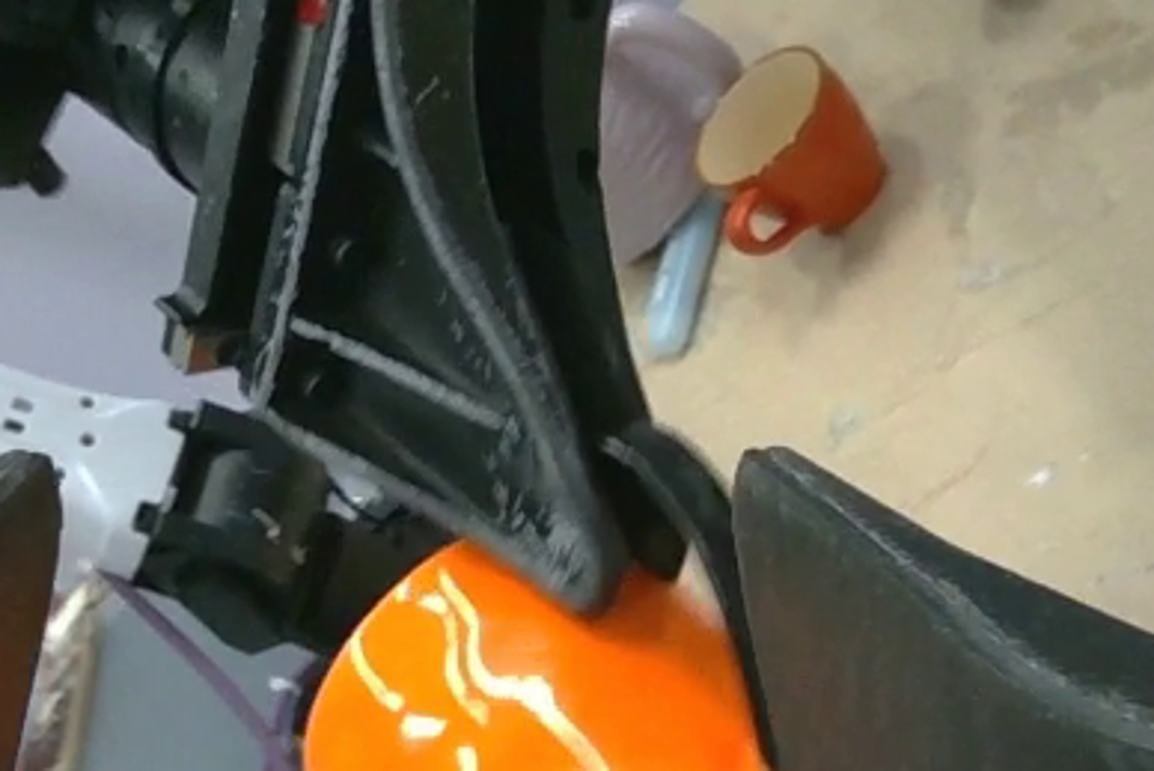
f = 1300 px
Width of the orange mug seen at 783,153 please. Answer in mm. 62 mm, roughly.
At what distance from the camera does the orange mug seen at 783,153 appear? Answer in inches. Estimated at 18.7 in.
